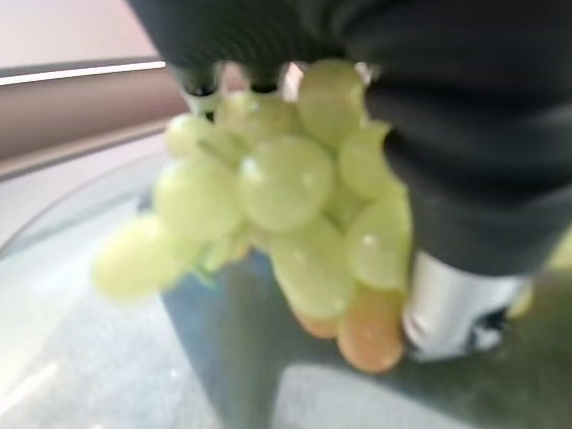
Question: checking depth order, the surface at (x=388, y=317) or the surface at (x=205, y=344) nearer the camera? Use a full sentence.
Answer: Of the surface at (x=388, y=317) and the surface at (x=205, y=344), the shallower in depth is the surface at (x=388, y=317).

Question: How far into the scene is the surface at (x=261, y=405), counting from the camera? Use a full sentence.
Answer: The surface at (x=261, y=405) appears at a camera distance of 12.8 centimetres.

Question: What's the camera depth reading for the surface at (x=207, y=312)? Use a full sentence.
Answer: The distance from the camera to the surface at (x=207, y=312) is 15.8 centimetres.

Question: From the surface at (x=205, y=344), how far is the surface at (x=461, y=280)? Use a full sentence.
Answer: The actual distance between the surface at (x=205, y=344) and the surface at (x=461, y=280) is close to 11.9 centimetres.

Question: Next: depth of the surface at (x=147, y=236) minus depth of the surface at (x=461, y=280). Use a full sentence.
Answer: The camera's distance to the surface at (x=147, y=236) is greater than its distance to the surface at (x=461, y=280) by 2.6 centimetres.

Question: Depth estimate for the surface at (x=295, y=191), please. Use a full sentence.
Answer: The distance from the camera to the surface at (x=295, y=191) is 9.0 centimetres.

